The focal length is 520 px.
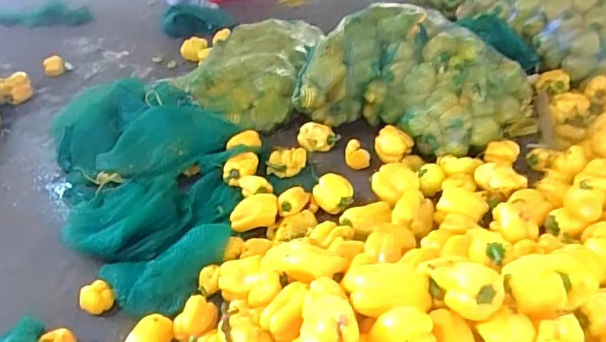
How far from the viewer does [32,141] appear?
1.719 m

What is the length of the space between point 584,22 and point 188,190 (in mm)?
1350

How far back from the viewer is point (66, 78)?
2.269 metres

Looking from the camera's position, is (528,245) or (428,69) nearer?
(528,245)

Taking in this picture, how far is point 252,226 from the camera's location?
1223mm

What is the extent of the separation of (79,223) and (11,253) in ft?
0.615

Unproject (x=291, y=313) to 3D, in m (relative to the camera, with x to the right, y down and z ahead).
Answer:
(-0.019, 0.229, 0.840)

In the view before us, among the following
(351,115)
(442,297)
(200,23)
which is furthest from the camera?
(200,23)

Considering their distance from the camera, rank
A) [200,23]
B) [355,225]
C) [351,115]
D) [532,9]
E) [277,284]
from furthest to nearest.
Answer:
1. [200,23]
2. [532,9]
3. [351,115]
4. [355,225]
5. [277,284]

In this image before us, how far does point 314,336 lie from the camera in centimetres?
71.5

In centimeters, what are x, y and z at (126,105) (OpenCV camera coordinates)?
(-53.7, -19.8, 159.5)

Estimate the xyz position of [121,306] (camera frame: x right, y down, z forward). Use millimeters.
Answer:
(-364, 271, 1049)

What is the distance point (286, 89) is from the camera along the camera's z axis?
65.39 inches

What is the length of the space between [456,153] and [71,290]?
38.93 inches

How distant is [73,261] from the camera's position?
1194mm

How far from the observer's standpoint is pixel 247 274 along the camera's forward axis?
1002 mm

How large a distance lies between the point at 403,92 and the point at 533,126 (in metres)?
0.434

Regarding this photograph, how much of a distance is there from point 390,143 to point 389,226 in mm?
358

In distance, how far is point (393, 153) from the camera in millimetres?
1406

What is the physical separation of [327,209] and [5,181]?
984 millimetres

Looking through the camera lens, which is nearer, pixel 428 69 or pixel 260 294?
pixel 260 294

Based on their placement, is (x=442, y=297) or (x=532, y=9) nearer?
(x=442, y=297)

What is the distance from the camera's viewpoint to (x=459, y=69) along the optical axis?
1362mm
